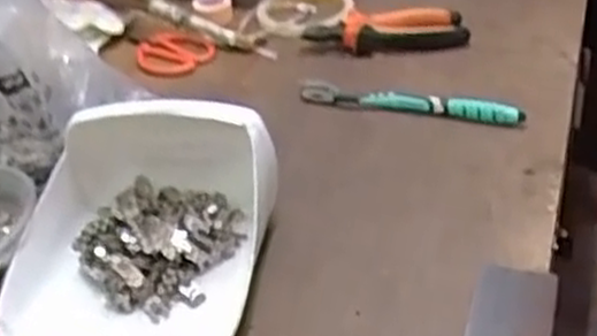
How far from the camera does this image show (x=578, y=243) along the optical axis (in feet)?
5.308

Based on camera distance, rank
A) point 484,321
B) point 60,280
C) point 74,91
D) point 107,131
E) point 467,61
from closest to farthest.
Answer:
1. point 484,321
2. point 60,280
3. point 107,131
4. point 74,91
5. point 467,61

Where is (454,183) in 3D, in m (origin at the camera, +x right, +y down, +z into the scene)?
(0.115, 0.011, 0.655)

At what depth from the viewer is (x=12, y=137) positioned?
66.6 centimetres

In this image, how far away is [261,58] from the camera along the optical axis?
84.2 cm

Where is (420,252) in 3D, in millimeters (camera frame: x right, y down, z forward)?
(82, 56, 596)

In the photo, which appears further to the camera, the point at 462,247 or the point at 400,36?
the point at 400,36

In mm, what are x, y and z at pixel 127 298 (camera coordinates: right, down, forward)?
(-105, 80, 553)

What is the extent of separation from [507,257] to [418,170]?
0.110 meters

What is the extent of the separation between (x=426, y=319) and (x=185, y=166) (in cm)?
21.4

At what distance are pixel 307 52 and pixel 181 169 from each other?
0.761ft

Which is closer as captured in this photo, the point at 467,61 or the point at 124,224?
the point at 124,224

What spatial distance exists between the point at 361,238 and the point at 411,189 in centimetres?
6.1

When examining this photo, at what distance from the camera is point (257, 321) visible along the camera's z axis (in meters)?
0.548

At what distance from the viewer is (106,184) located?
646mm

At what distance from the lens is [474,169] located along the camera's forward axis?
0.667 meters

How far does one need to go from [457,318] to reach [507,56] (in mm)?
333

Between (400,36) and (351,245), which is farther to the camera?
(400,36)

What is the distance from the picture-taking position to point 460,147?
69.2cm

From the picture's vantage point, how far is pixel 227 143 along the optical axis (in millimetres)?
626

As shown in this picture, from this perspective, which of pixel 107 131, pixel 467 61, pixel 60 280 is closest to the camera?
pixel 60 280

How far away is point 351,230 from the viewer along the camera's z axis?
618 mm

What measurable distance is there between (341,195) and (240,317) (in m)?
0.144
